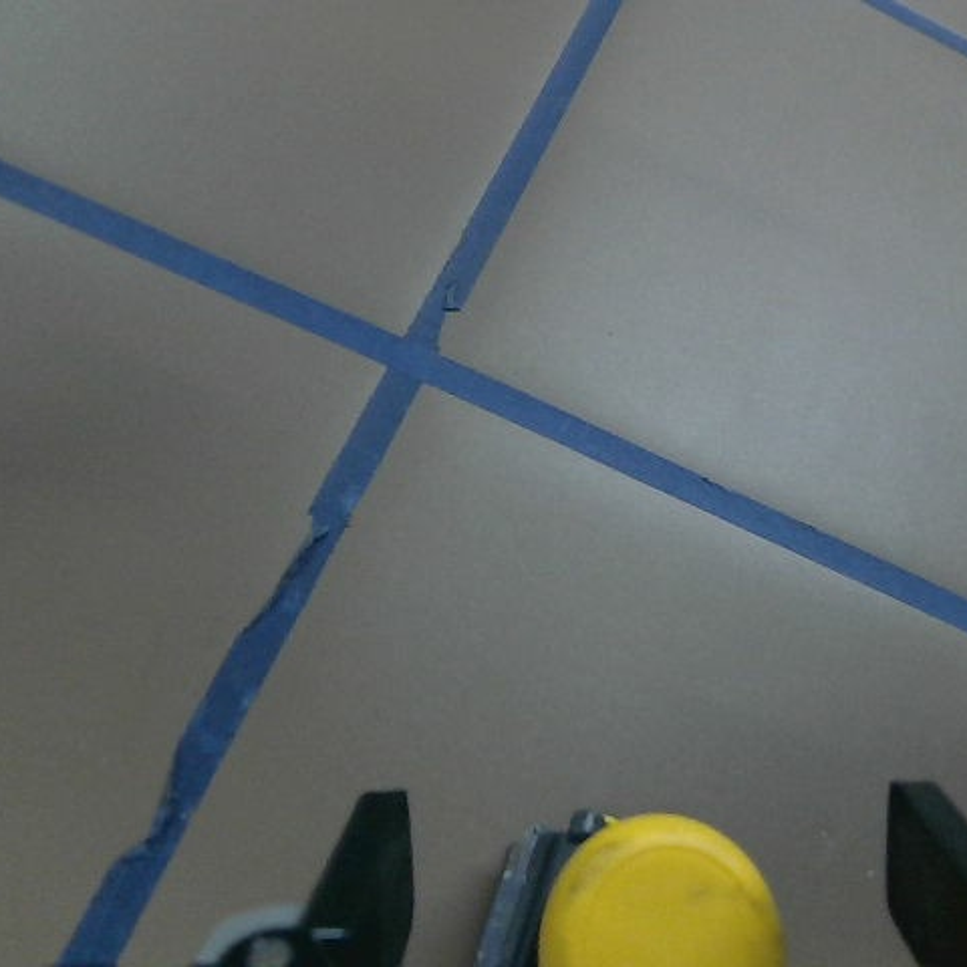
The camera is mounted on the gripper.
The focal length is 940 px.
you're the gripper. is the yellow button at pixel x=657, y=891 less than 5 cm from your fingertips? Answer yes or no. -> yes
